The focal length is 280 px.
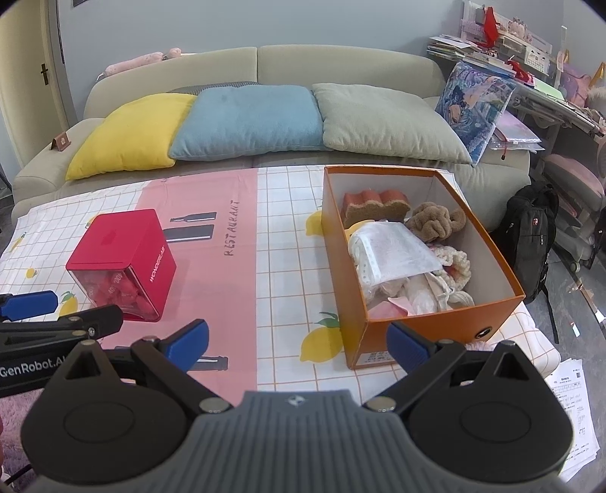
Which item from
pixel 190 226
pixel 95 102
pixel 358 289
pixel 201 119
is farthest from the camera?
pixel 95 102

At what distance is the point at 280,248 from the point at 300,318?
141 mm

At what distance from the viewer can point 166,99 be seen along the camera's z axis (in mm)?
818

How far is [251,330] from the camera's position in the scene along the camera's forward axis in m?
0.372

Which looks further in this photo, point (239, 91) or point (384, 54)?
point (384, 54)

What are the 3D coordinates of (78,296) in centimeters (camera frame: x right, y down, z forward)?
(-39.8, 7.4, 40.0)

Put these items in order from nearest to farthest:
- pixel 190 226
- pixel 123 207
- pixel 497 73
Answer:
pixel 190 226 < pixel 123 207 < pixel 497 73

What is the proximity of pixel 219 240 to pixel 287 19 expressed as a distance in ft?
4.336

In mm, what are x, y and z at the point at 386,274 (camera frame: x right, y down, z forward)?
(88, 19, 277)

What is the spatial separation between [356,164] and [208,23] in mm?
1202

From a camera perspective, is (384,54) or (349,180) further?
(384,54)

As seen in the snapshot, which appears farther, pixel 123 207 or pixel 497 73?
pixel 497 73

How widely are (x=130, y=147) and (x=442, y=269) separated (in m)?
0.799

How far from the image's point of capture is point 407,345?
0.105 m

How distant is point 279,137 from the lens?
68.9 centimetres

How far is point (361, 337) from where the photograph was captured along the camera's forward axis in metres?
0.269

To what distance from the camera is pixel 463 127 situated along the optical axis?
0.775 metres

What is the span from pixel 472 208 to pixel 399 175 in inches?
22.02

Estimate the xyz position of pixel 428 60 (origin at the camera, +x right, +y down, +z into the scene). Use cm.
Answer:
(69.6, -104.3, 114.1)

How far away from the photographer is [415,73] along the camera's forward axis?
114.9 cm

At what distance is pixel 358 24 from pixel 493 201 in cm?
113.8

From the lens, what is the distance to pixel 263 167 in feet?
2.454

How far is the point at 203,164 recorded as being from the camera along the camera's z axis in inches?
28.26
